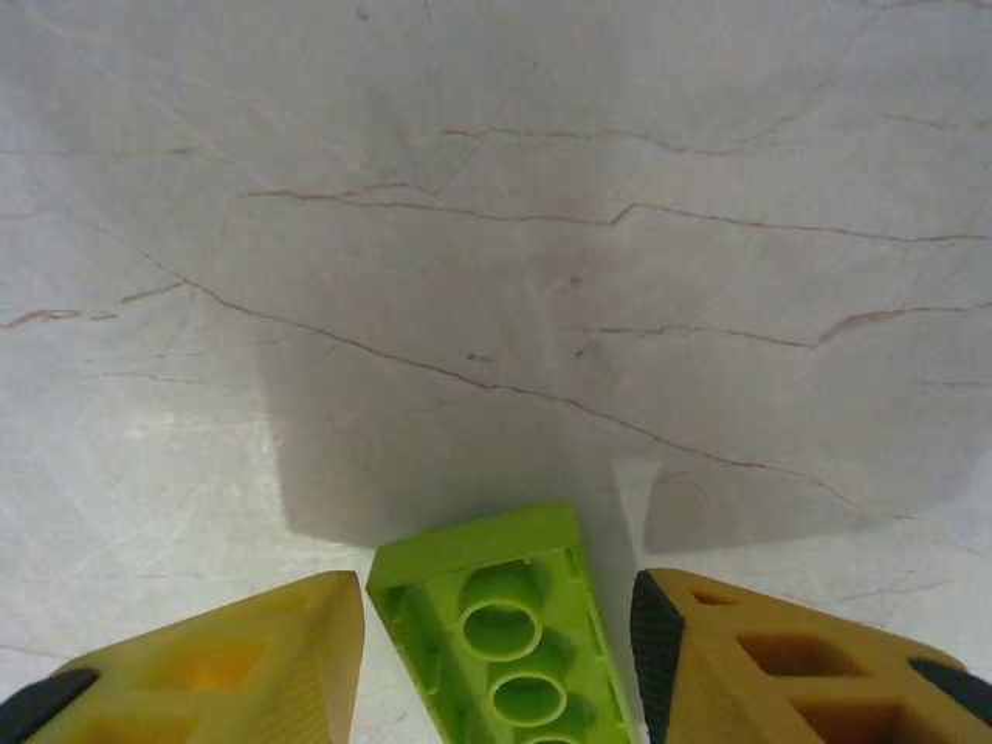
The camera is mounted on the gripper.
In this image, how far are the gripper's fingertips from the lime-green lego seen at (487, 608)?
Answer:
It measures 0.6 cm.
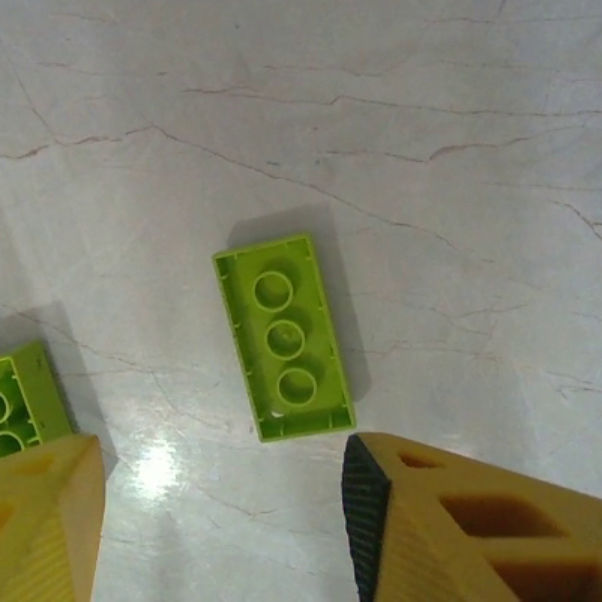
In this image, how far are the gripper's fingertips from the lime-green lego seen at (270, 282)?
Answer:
It measures 10.0 cm.
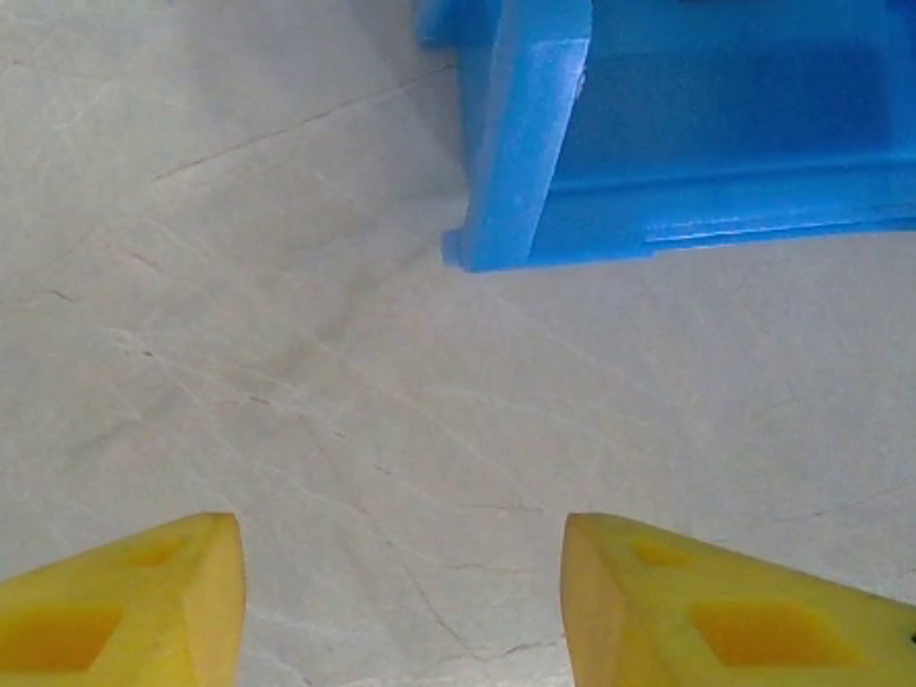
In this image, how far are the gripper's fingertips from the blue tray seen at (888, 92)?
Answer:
It measures 21.7 cm.
